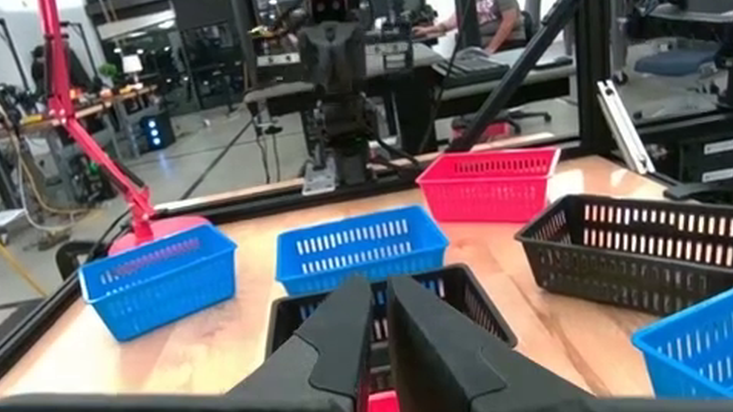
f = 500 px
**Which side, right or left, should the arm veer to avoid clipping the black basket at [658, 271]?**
Left

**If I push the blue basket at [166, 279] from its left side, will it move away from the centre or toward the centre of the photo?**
Toward the centre

